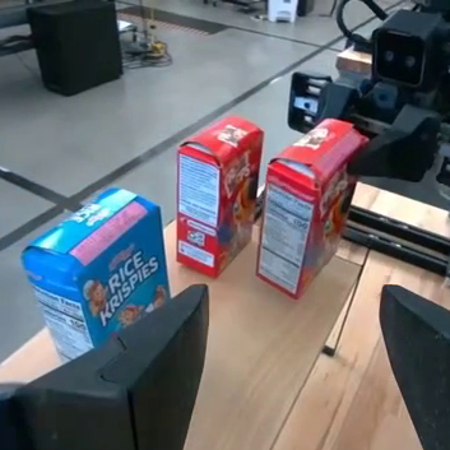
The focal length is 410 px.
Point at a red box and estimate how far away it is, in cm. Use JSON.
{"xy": [218, 154], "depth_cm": 30.5}
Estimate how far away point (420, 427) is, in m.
0.086
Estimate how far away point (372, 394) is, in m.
0.463
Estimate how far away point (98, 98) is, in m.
3.125
